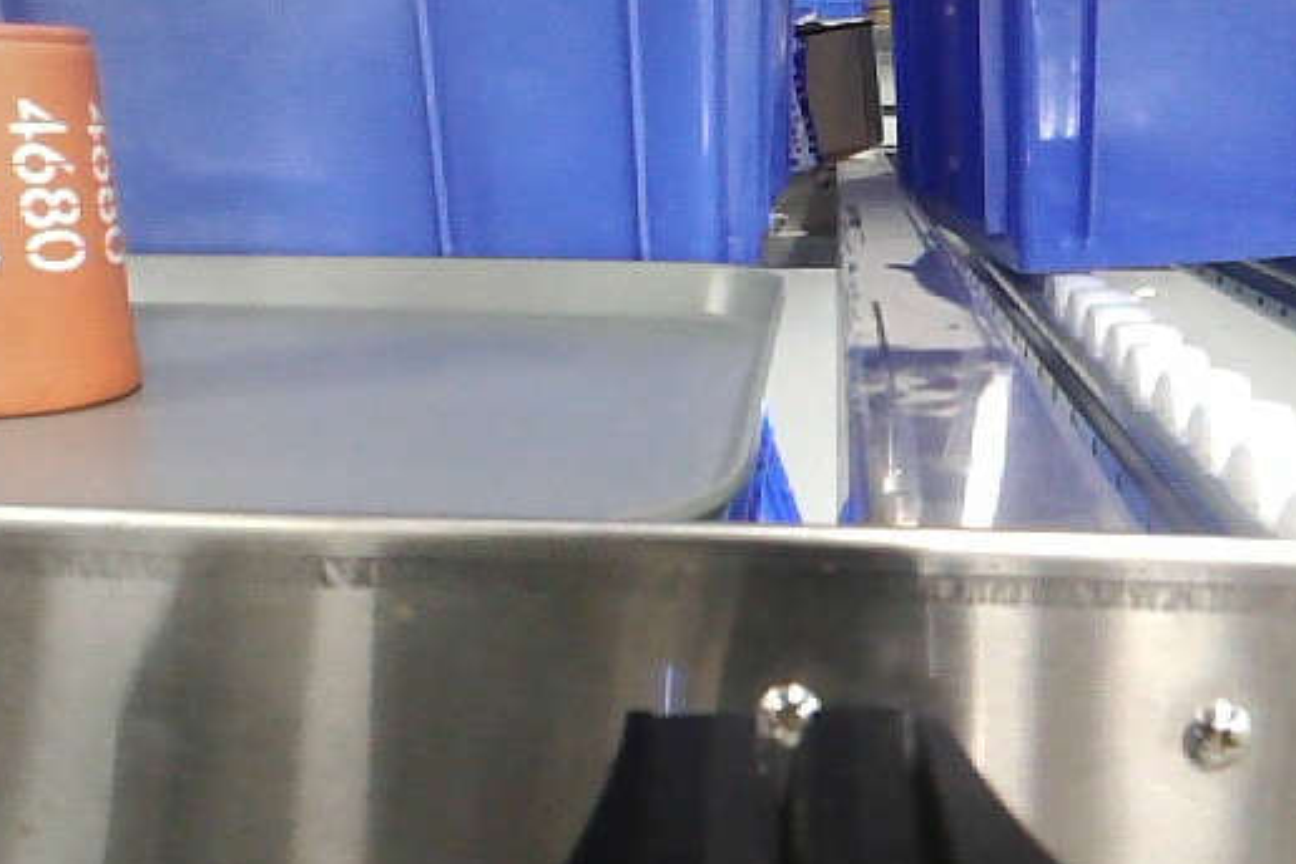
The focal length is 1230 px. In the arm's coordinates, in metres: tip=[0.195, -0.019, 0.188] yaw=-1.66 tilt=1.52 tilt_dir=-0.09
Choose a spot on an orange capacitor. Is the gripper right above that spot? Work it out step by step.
Orange capacitor: at (41, 222)
Going straight down, the gripper lands at: (768, 764)
Offset right in the picture ≈ -0.154 m
Offset up in the picture ≈ 0.169 m
Picture right, in the arm's axes = (cos(yaw), sin(yaw)) = (cos(-1.66), sin(-1.66)) = (-0.089, -0.996)
Picture up, in the arm's axes = (-sin(yaw), cos(yaw)) = (0.996, -0.089)
Move = offset right × picture right + offset up × picture up = -0.154 × (-0.089, -0.996) + 0.169 × (0.996, -0.089) = (0.182, 0.138) m
New position = tip + move = (0.195, -0.019) + (0.182, 0.138) = (0.377, 0.119) m
Distance to move = √(0.182² + 0.138²) = 0.228 m
Lined up (within 0.02 m)? 0.228 ≥ 0.02, so no
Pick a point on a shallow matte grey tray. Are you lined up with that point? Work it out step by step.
Shallow matte grey tray: at (468, 398)
Going straight down, the gripper lands at: (768, 764)
Offset right in the picture ≈ -0.074 m
Offset up in the picture ≈ 0.193 m
Picture right, in the arm's axes = (cos(yaw), sin(yaw)) = (cos(-1.66), sin(-1.66)) = (-0.089, -0.996)
Picture up, in the arm's axes = (-sin(yaw), cos(yaw)) = (0.996, -0.089)
Move = offset right × picture right + offset up × picture up = -0.074 × (-0.089, -0.996) + 0.193 × (0.996, -0.089) = (0.199, 0.057) m
New position = tip + move = (0.195, -0.019) + (0.199, 0.057) = (0.394, 0.038) m
Distance to move = √(0.199² + 0.057²) = 0.207 m
Lined up (within 0.02 m)? 0.207 ≥ 0.02, so no
